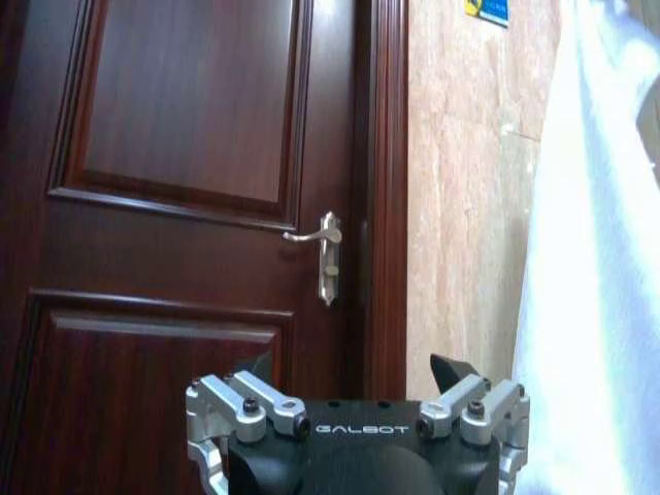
**I'd like the distance from the camera to the spot at pixel (144,326).
a. 238.6 cm
b. 59.6 cm
c. 119.2 cm**
b.

**is the spot at pixel (4,338) closer than 79 cm to the camera
a. No
b. Yes**
b.

**Let me know the depth of the spot at pixel (19,128).
a. 31.4 cm
b. 58.3 cm**
b.

**Length of the straight line joining the spot at pixel (144,326) and the spot at pixel (19,128)?
a. 33.7 cm
b. 61.2 cm**
a.

**Could you figure out which of the spot at pixel (393,25) and the spot at pixel (22,221) is farther away?
a. the spot at pixel (393,25)
b. the spot at pixel (22,221)**
a.

